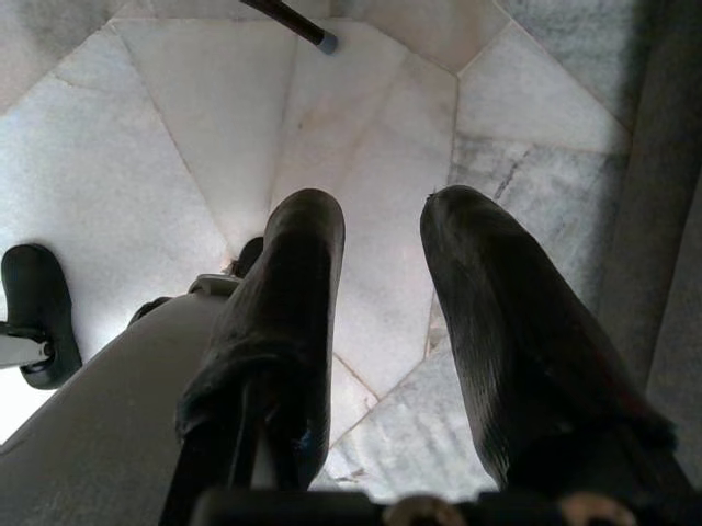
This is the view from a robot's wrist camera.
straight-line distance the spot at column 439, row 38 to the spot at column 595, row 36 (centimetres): 24
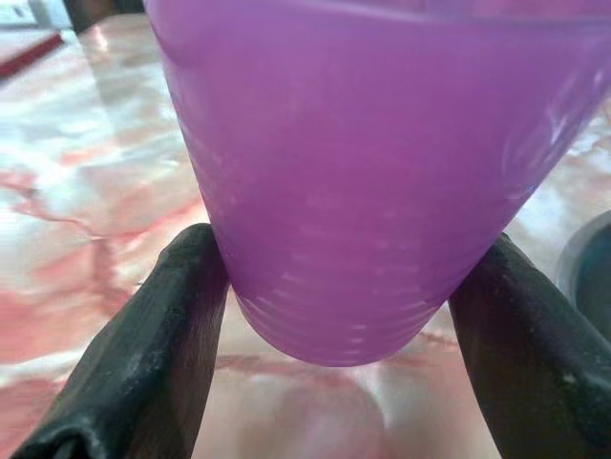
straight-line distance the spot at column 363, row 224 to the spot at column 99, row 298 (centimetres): 17
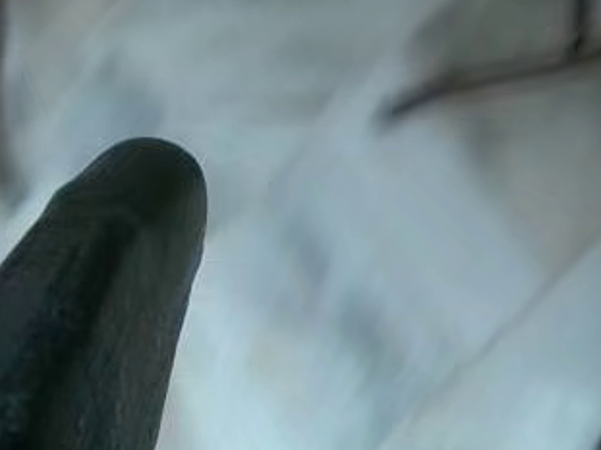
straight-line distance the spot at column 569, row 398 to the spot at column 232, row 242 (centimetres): 37
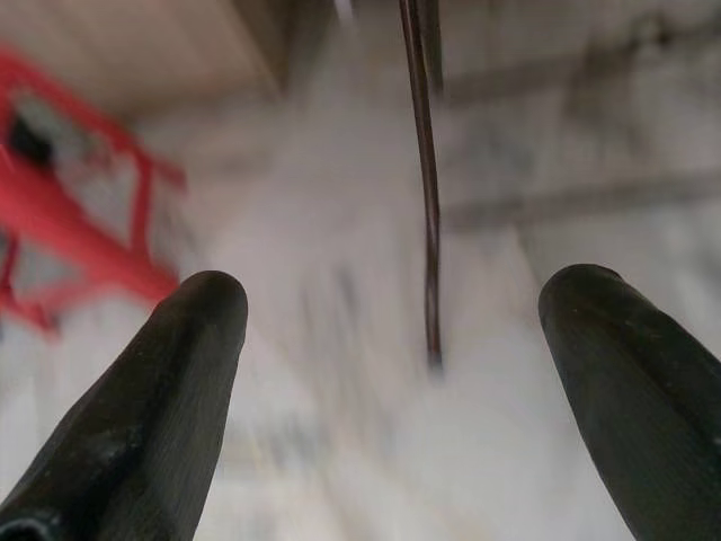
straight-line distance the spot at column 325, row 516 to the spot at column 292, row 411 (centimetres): 16
